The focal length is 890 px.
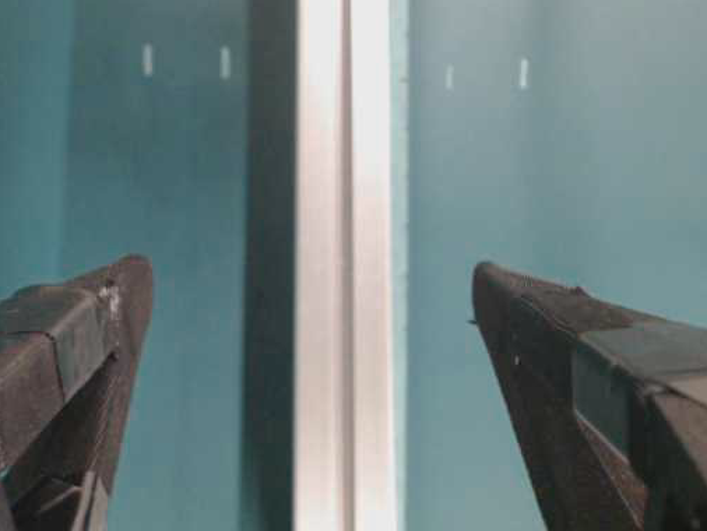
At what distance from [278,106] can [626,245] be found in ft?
0.49

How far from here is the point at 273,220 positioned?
1.149 ft

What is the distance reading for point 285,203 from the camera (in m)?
0.35

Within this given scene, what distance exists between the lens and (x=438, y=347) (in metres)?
0.34

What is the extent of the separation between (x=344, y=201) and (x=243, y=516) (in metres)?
0.12

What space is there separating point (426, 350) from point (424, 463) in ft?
0.14

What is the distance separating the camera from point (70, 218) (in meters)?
0.35

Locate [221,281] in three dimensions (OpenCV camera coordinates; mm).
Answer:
(-51, 6, 344)

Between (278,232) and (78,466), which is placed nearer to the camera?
(78,466)

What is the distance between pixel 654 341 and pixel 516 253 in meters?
0.25

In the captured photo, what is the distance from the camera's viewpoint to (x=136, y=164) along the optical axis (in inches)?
13.94

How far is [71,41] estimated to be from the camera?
1.197ft

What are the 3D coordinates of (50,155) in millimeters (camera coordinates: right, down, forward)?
(-121, -44, 354)

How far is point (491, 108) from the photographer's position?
1.189 ft

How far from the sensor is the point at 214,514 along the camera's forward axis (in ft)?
1.07

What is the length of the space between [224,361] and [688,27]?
0.24 m

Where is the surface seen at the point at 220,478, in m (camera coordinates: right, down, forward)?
(-0.049, 0.078, 0.328)

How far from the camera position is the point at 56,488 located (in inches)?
4.71

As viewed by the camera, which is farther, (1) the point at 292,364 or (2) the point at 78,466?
(1) the point at 292,364
